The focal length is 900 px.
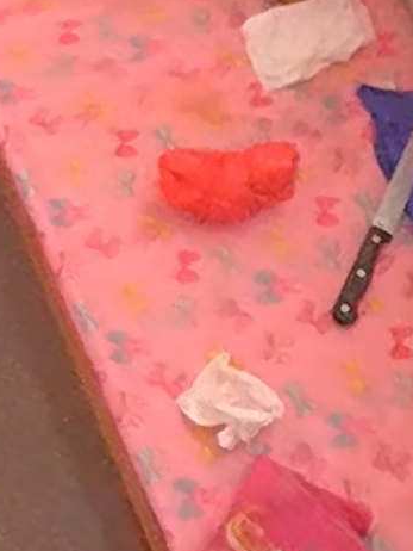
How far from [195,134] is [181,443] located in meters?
0.331

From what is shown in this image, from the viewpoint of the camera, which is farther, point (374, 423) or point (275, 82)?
point (275, 82)

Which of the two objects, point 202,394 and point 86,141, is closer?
point 202,394

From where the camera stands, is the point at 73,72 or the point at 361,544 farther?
the point at 73,72

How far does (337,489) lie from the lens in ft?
2.671

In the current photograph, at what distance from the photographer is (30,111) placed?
961mm

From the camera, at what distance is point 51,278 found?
88.3 cm

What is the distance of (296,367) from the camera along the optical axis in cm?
85.7

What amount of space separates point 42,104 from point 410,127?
0.394 metres

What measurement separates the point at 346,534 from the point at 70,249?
374mm

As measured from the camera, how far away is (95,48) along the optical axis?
3.304 ft

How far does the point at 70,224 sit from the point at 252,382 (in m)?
0.244

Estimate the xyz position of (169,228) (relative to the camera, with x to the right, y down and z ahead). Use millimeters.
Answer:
(-37, -47, 902)

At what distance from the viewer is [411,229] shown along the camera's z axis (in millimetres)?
929

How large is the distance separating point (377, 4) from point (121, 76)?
30.2 centimetres

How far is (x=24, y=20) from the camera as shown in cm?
101.6

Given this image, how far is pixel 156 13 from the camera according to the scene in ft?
3.360

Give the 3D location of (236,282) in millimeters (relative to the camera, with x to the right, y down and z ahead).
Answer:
(28, 6, 879)

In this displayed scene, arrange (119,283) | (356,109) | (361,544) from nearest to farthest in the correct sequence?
(361,544), (119,283), (356,109)

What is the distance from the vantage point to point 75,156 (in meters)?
0.934

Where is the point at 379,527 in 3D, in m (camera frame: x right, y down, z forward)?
(0.153, 0.224, 0.810)

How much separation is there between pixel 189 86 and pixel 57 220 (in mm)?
215

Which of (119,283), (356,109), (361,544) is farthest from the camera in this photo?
(356,109)
